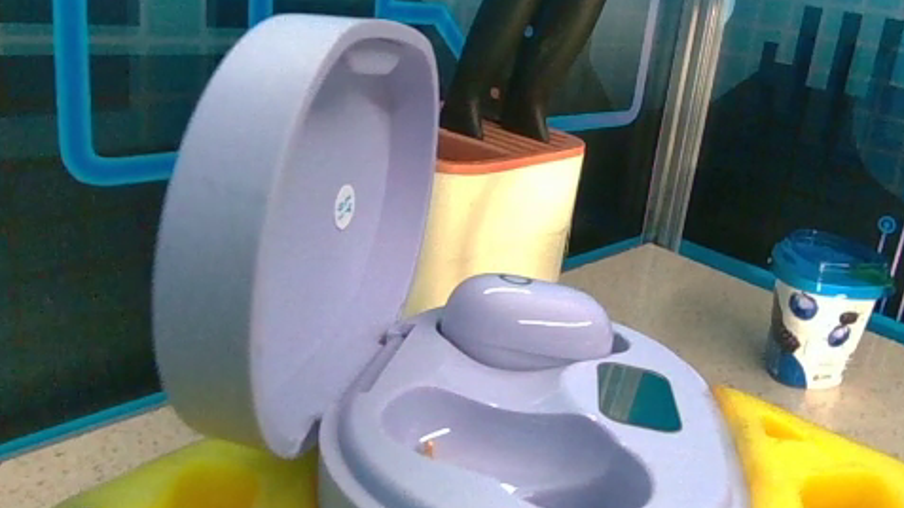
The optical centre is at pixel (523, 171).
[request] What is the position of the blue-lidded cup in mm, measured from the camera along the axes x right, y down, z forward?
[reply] (241, 83, 571)
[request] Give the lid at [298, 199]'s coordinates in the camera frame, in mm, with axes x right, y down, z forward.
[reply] (-22, 3, 73)
